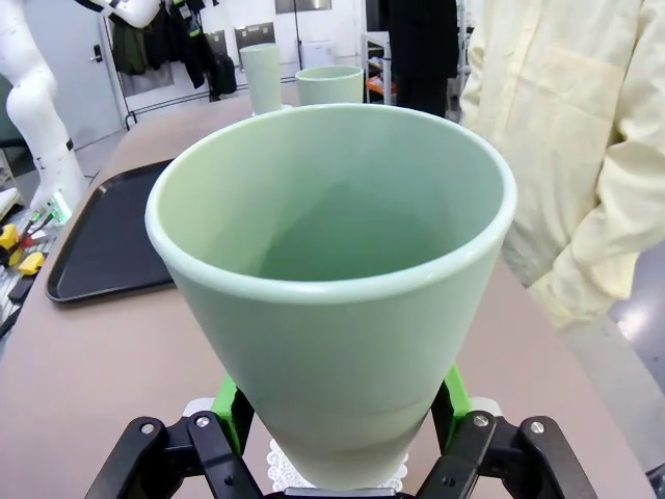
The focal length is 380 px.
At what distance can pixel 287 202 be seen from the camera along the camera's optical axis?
0.388 feet

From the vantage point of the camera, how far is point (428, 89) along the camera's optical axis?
217.5cm

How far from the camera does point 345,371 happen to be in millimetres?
67

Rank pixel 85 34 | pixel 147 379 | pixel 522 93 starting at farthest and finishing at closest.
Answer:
pixel 85 34 > pixel 522 93 > pixel 147 379

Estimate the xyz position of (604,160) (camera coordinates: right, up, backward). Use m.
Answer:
(0.366, 0.136, -0.406)

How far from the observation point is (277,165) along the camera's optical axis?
0.111 metres

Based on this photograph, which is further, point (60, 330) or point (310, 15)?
point (310, 15)

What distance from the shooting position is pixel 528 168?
0.500 m

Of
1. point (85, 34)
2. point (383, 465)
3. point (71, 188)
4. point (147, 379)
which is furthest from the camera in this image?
point (85, 34)

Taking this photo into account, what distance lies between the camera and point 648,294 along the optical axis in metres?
1.395

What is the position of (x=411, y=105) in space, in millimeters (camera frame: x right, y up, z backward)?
(507, 1007, -2275)

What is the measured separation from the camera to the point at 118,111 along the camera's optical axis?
11.893 ft

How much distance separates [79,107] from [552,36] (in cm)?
471.0

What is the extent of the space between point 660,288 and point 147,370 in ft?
7.082

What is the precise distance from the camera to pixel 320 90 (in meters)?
0.419

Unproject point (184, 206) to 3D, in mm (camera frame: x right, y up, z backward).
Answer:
(-37, 14, -88)

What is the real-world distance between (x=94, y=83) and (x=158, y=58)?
0.945 meters

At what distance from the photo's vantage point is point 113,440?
0.250 metres

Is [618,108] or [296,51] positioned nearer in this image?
[618,108]

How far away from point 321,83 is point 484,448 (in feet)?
1.380

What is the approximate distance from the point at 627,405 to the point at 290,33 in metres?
4.264

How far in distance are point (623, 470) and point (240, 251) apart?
0.306 meters

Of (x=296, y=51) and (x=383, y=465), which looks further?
(x=296, y=51)
